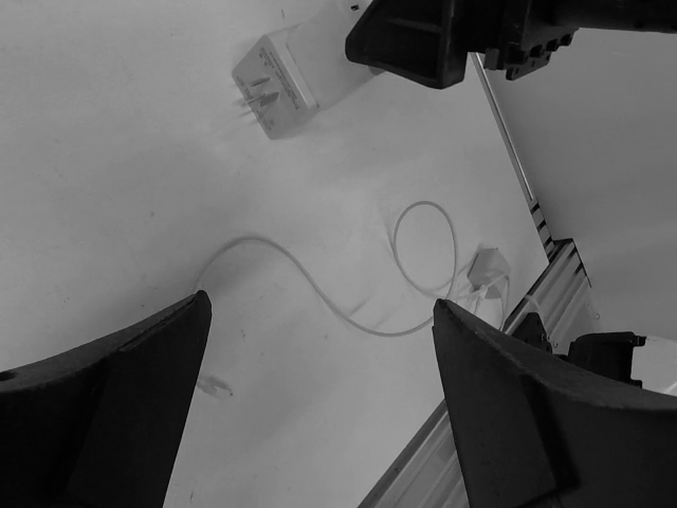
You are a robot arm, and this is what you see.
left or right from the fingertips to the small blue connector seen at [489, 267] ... Right
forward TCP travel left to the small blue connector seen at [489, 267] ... 21.1 cm
